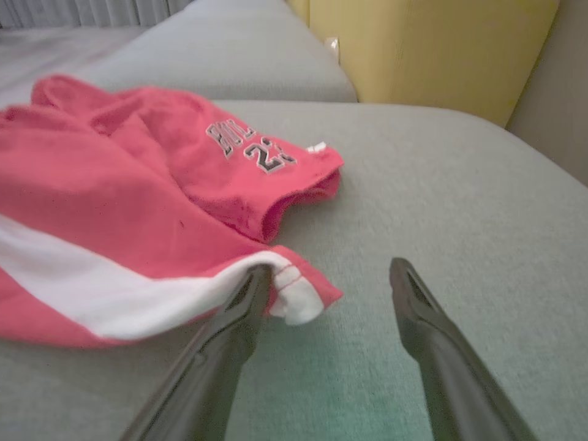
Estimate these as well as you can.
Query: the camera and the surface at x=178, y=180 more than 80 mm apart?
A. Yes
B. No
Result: A
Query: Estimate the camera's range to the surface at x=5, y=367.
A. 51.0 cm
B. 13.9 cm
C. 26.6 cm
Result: B
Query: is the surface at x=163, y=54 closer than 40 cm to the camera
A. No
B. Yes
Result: A
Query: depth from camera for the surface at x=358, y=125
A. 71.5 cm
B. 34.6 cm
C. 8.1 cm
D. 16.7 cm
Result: B
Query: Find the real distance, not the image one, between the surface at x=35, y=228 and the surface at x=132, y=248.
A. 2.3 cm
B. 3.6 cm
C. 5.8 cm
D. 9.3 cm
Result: C
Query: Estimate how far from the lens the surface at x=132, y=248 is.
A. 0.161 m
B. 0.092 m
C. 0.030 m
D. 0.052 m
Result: A
